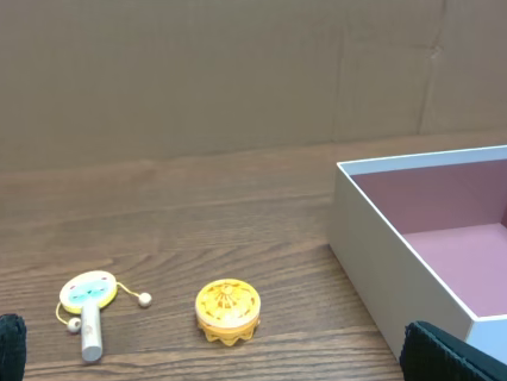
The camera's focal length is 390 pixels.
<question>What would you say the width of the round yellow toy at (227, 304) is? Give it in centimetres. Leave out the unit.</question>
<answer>4.9</answer>
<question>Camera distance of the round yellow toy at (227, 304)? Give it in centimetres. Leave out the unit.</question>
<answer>30.5</answer>
